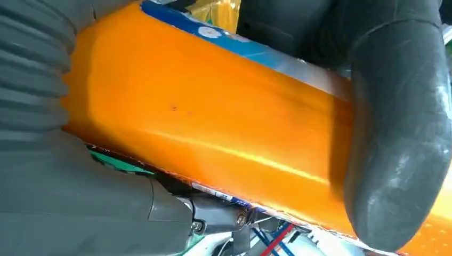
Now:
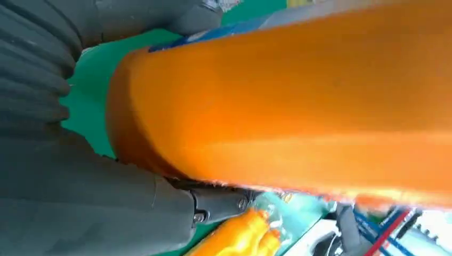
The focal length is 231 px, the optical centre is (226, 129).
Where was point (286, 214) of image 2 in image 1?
hidden
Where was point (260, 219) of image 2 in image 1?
hidden
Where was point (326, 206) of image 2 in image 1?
hidden
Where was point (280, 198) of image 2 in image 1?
hidden
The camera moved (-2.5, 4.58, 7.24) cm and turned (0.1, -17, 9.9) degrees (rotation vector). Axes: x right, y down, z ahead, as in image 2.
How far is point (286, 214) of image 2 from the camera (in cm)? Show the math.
Match in image 1: hidden, so can't triangulate
Estimated depth ~ 59.2 cm
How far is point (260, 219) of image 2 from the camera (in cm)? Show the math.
Match in image 1: hidden, so can't triangulate
Estimated depth ~ 39.9 cm
